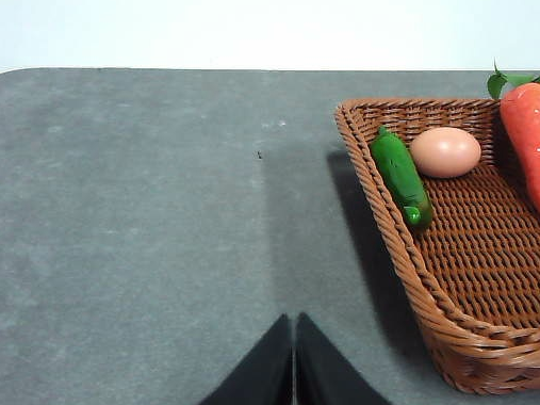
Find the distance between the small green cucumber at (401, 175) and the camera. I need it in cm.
36.8 cm
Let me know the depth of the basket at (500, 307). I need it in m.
0.300 m
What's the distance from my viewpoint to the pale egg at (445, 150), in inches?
16.6 in
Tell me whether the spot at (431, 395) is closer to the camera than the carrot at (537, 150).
Yes
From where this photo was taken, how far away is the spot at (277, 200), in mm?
425 mm
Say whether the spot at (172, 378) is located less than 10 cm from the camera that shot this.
No
